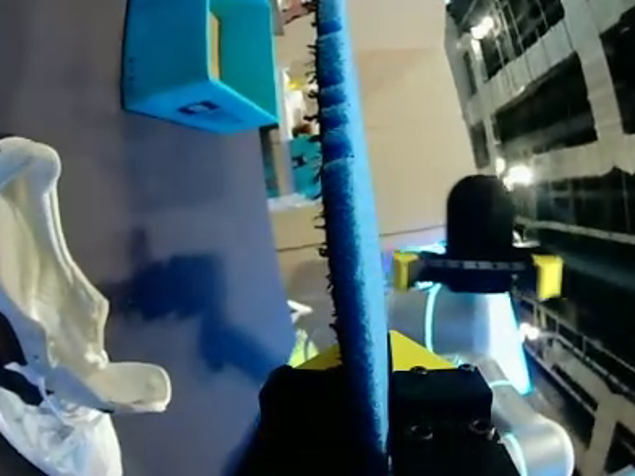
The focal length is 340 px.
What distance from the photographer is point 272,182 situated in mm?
1814

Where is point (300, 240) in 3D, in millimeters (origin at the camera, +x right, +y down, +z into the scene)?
(-121, 18, 2433)

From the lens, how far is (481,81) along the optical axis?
18.247 ft

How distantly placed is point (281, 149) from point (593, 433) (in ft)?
21.368

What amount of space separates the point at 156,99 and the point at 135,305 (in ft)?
0.856

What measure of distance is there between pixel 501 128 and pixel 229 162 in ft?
20.234

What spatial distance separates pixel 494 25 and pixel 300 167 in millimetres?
5445

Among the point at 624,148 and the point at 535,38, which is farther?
the point at 535,38

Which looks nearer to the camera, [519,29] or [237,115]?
[237,115]

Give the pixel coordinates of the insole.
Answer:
(344,177)

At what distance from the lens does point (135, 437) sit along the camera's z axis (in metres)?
0.316

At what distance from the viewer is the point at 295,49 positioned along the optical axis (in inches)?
92.97

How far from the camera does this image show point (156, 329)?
0.426 m

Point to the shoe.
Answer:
(25, 290)

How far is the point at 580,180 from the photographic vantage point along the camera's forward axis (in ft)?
12.482

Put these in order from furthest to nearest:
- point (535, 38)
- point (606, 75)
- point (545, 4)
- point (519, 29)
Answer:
point (519, 29)
point (535, 38)
point (545, 4)
point (606, 75)

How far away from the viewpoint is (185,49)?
0.356 m

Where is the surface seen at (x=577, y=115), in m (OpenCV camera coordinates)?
(3.560, -1.653, 3.515)

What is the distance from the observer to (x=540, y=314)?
5271 millimetres
